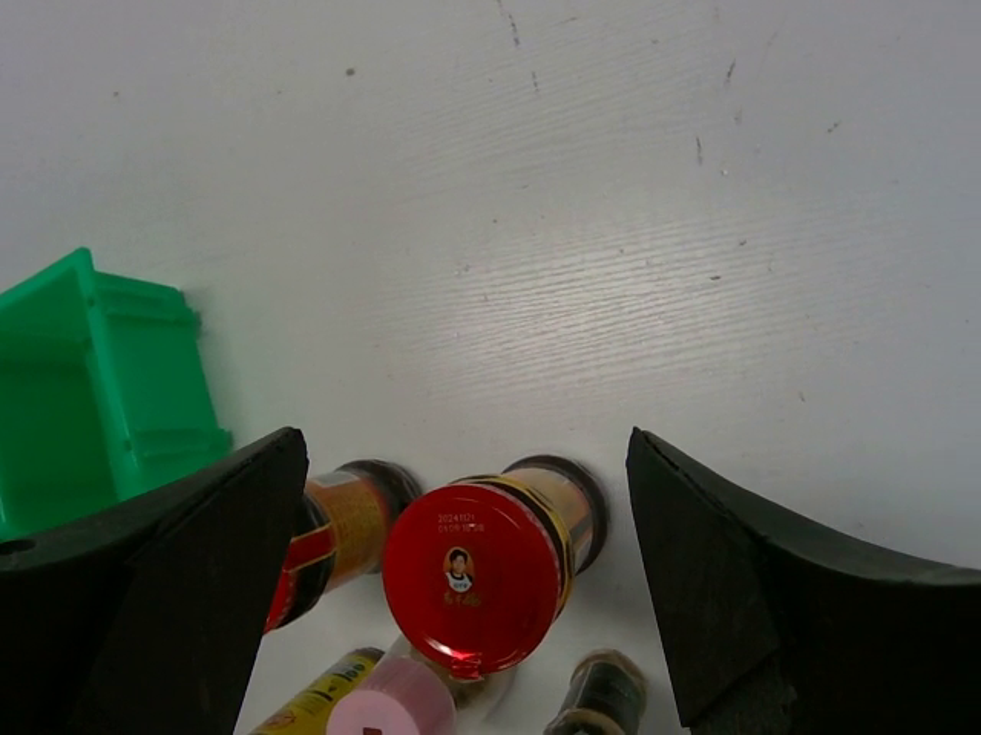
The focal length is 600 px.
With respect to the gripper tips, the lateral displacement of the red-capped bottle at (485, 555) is 0.4 cm right.
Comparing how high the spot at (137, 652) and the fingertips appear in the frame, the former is lower.
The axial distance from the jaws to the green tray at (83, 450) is 14.2 cm.
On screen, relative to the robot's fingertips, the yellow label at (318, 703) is lower.
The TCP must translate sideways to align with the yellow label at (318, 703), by 8.1 cm left.
